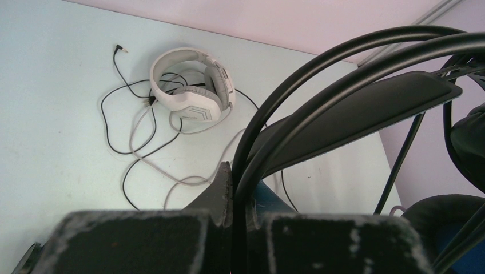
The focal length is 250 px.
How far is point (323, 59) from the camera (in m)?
0.096
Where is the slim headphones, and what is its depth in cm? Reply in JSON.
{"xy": [197, 104], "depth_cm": 53.1}
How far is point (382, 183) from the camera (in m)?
0.818
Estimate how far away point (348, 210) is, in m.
0.719
